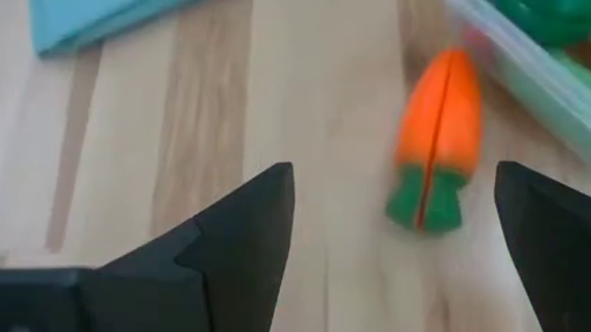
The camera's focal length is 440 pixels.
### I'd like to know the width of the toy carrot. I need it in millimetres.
36 millimetres

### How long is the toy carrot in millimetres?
90 millimetres

